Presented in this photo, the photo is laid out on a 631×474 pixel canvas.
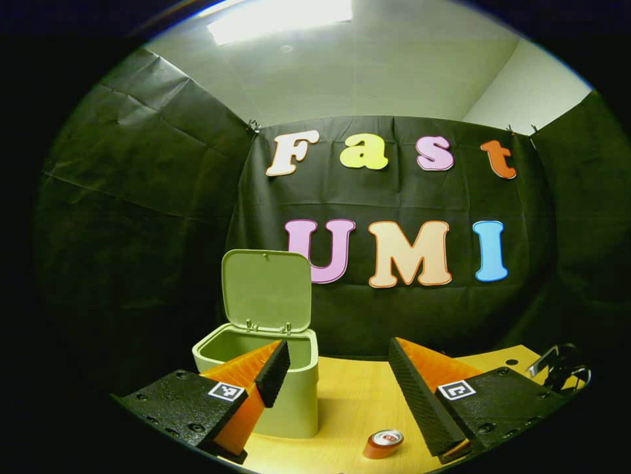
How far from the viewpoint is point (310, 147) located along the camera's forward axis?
3.194 ft

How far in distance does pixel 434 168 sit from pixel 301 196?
62.6 cm

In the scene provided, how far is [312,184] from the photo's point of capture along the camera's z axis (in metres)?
0.929

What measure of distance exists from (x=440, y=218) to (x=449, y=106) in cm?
178.5

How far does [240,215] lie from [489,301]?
4.077ft

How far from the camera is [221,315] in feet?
3.053

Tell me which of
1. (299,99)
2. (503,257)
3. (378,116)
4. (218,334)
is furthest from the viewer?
(299,99)

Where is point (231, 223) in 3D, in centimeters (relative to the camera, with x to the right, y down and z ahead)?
(-44.1, -7.9, 101.9)

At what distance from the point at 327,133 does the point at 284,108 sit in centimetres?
144.3

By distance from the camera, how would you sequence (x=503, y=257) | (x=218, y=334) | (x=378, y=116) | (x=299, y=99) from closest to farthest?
1. (x=218, y=334)
2. (x=503, y=257)
3. (x=378, y=116)
4. (x=299, y=99)

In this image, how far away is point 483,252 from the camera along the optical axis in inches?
24.72

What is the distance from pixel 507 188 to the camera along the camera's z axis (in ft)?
2.032

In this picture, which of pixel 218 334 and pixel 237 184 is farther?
pixel 237 184

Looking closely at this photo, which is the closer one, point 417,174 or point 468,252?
point 468,252

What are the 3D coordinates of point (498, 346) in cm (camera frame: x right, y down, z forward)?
(80.6, 57.5, 53.0)

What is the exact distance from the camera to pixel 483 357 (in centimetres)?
42.6

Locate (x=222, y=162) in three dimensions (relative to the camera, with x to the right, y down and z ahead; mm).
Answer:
(-463, -404, 887)

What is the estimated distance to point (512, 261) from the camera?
1.867 feet

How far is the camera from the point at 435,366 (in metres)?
0.079

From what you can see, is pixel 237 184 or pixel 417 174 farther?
pixel 237 184

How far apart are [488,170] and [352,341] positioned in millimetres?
1076

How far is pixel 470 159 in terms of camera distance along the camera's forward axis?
701mm

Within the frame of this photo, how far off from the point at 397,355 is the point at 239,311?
14.84 inches
